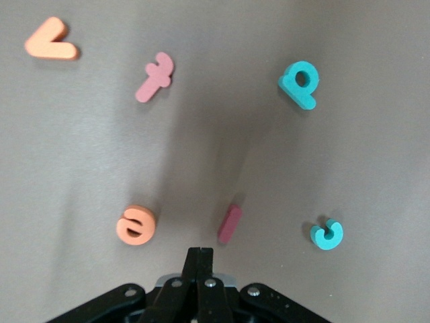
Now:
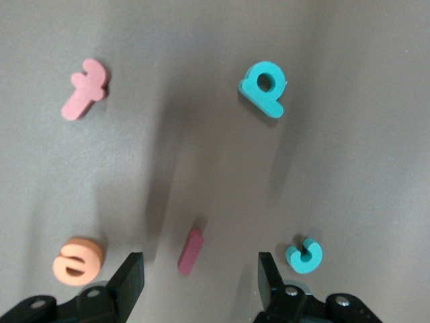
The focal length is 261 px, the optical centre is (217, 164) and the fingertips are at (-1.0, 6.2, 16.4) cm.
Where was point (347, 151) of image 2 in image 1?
[367, 142]
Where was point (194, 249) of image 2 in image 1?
[233, 222]
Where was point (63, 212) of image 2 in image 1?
[126, 181]
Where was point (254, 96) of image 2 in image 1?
[292, 90]
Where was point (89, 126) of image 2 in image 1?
[154, 108]
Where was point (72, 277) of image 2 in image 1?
[131, 237]
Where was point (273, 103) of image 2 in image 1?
[307, 97]
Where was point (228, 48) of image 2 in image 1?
[271, 49]
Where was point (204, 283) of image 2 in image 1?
[239, 253]
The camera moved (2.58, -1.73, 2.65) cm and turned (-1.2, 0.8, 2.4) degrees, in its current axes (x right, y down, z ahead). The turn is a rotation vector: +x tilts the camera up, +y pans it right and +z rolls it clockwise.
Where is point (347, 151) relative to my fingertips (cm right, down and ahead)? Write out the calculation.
Same point in image 1: (367, 142)
Lens distortion: small
Corrected for the turn = (367, 142) rotated by (1.2, -0.8, -2.4) degrees = (361, 131)
Parallax in y = 131 - 151 = -20 px
Pixels from centre = 131 - 164 = -33 px
Depth = (focal length * move down - pixels from centre * move ahead) / parallax = (261 * (-1.73) - (-33) * 2.65) / (-20) = (-451.53 - (-87.45)) / (-20) = -364.08 / (-20) = 18.2 cm
Right of the camera = (x - centre x) * depth / focal length = (347 - 217) * 18.2 / 261 = 9.1 cm
Down from the camera = (y - centre y) * depth / focal length = (151 - 164) * 18.2 / 261 = -0.9 cm
Offset = (right, down, depth) - fingertips = (9.1, -0.9, 18.2) - (-1.0, 6.2, 16.4) = (10.1, -7.1, 1.8) cm
Between the fingers? no
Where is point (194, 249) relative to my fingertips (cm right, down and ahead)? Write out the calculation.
Same point in image 1: (233, 222)
Lens distortion: small
Corrected for the turn = (233, 222) rotated by (1.2, -0.8, -2.4) degrees = (232, 216)
Parallax in x = 232 - 194 = 38 px
Pixels from centre = 232 - 217 = 15 px
Depth = (focal length * move right - pixels from centre * move ahead) / parallax = (261 * 2.58 - 15 * 2.65) / 38 = (673.38 - 39.75) / 38 = 633.63 / 38 = 16.7 cm
Right of the camera = (x - centre x) * depth / focal length = (194 - 217) * 16.7 / 261 = -1.5 cm
Down from the camera = (y - centre y) * depth / focal length = (249 - 164) * 16.7 / 261 = 5.4 cm
Offset = (right, down, depth) - fingertips = (-1.5, 5.4, 16.7) - (-1.0, 6.2, 16.4) = (-0.5, -0.8, 0.3) cm
Between the fingers? yes
